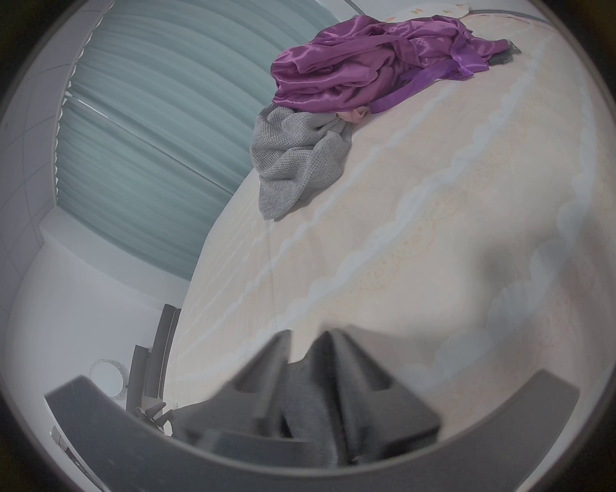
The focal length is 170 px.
viewer distance to point (157,286): 1732mm
point (369,205) range from camera: 122mm
point (370,301) camera depth: 89mm
